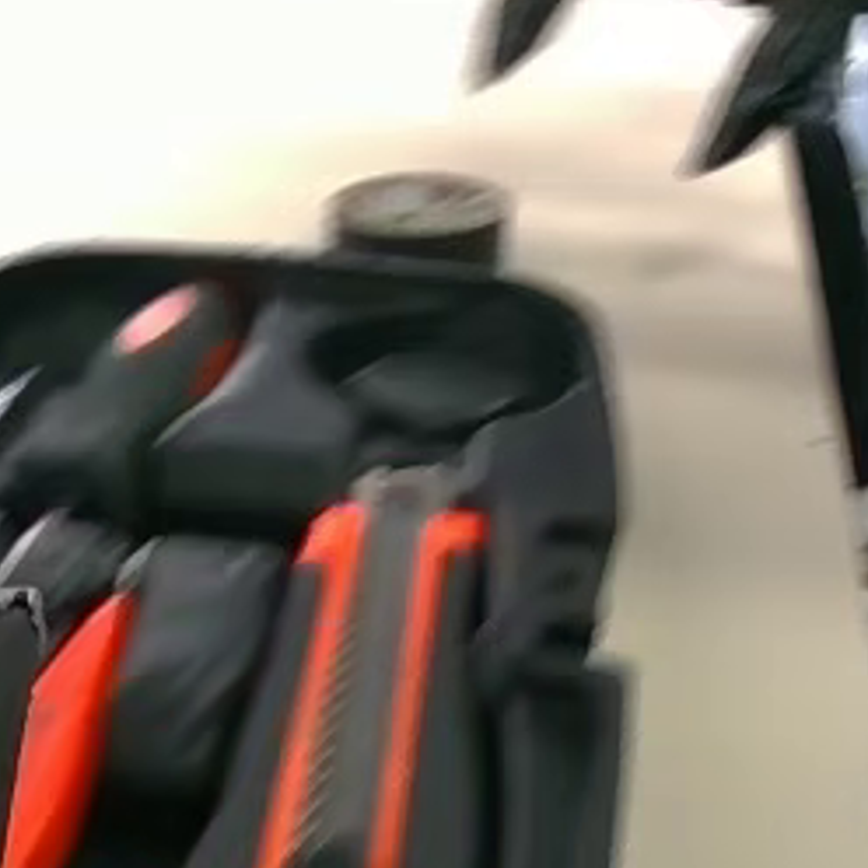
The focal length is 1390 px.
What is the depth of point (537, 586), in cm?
20.8
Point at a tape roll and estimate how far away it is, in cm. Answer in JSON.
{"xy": [411, 215], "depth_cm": 37.1}
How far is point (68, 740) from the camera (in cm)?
18.5
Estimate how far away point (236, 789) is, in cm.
18.1
